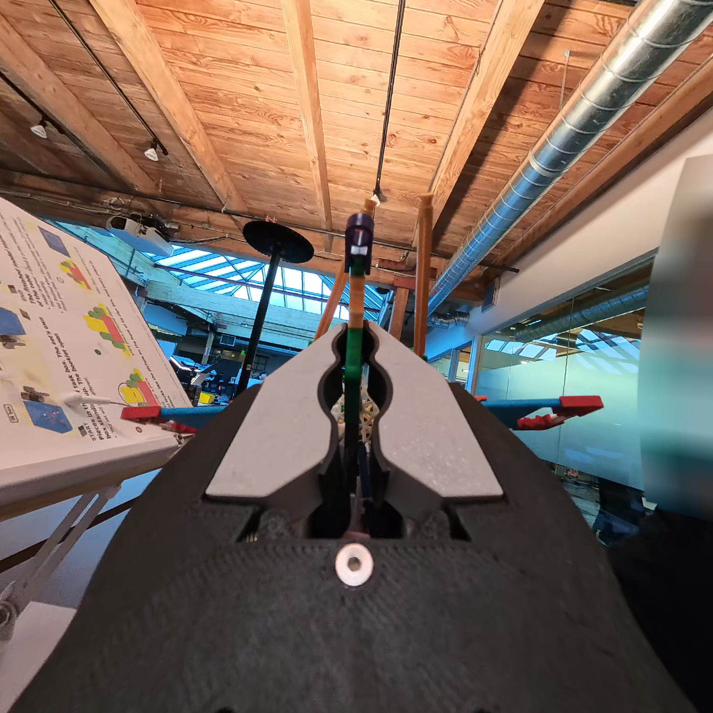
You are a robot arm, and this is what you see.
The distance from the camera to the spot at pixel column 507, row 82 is 209.2 cm.
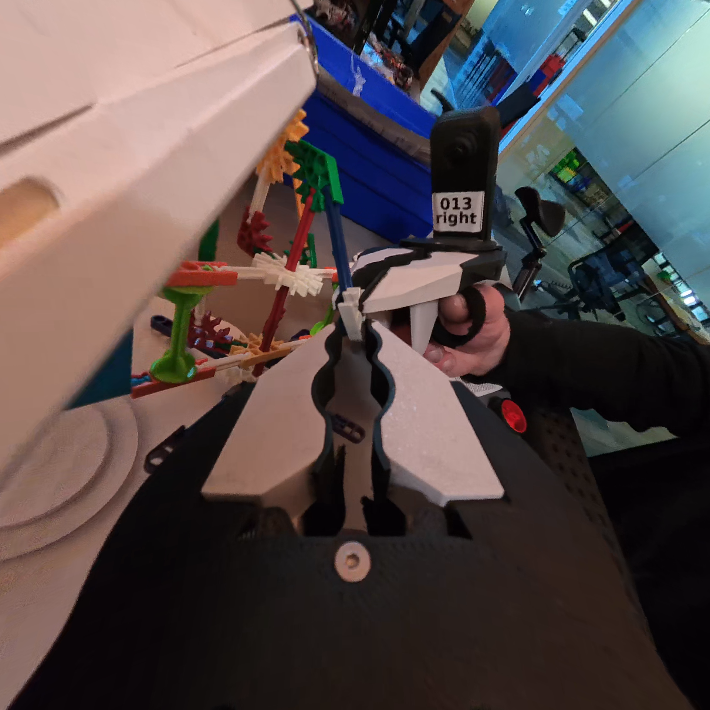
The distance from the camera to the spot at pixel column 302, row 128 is 12.6 cm.
